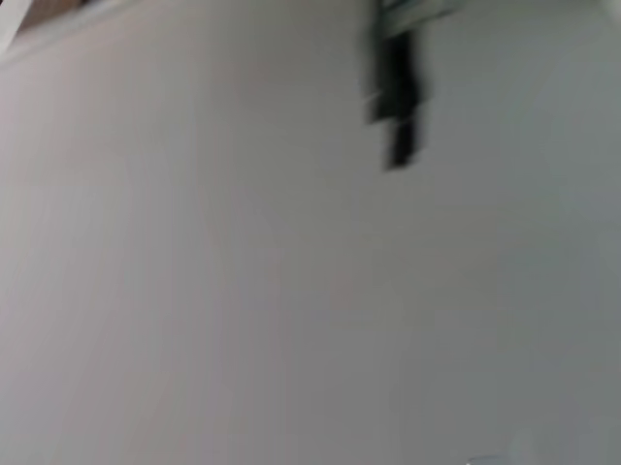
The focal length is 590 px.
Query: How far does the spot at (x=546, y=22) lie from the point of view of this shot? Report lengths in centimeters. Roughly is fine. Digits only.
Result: 55
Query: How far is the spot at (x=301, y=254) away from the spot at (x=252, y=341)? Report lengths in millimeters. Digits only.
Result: 89
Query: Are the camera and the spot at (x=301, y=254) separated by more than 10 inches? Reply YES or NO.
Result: YES
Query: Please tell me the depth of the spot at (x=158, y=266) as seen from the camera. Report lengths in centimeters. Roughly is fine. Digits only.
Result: 59
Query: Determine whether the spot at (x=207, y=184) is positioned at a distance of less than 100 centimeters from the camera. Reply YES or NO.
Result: YES
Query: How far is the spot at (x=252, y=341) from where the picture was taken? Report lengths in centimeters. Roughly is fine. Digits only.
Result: 51
